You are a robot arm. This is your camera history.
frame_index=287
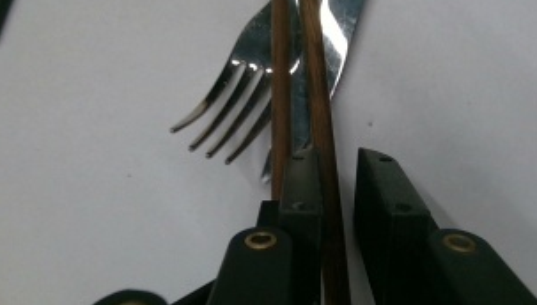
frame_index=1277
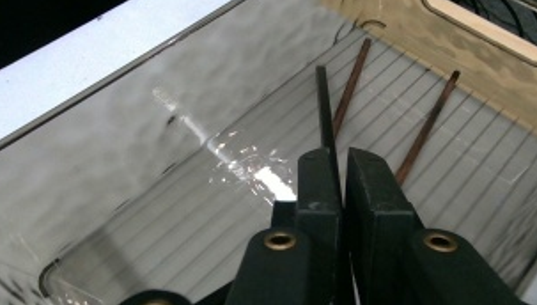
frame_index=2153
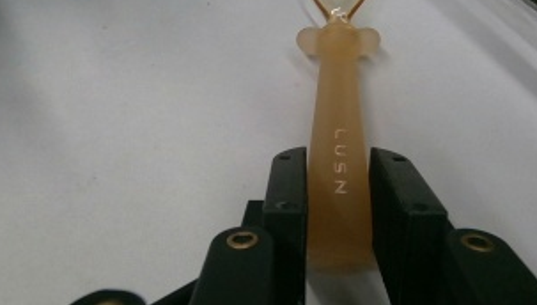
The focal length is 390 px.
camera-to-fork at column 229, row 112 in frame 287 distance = 126 mm
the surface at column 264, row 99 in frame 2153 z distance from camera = 129 mm
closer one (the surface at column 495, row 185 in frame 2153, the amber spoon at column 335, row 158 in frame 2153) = The amber spoon at column 335, row 158 in frame 2153
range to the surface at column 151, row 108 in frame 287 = 130 mm
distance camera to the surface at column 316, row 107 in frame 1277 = 230 mm
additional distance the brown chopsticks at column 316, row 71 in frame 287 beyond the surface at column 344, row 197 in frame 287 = 29 mm
